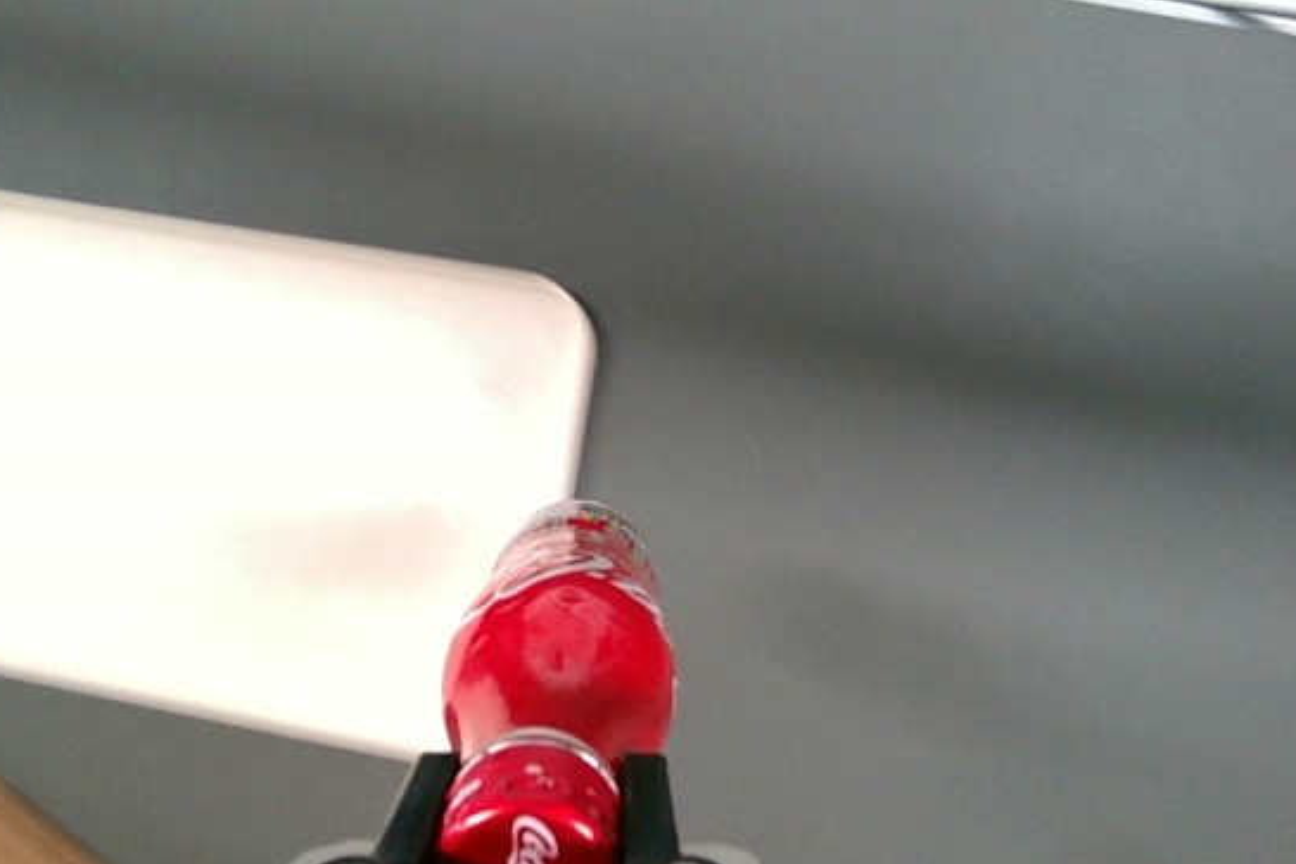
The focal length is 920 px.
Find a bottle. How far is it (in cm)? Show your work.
Pixel: (561, 656)
Opposite edges: (450, 731), (665, 738)
Size in pixels = √((665 − 450)² + (738 − 731)²) = 215 px
Actual size ≈ 4.0 cm
Depth = focal length × actual size ÷ size in pixels = 920 × 4.0 ÷ 215 = 17.1 cm
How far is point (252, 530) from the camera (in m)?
0.497
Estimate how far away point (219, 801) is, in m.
0.517
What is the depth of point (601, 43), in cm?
45.8
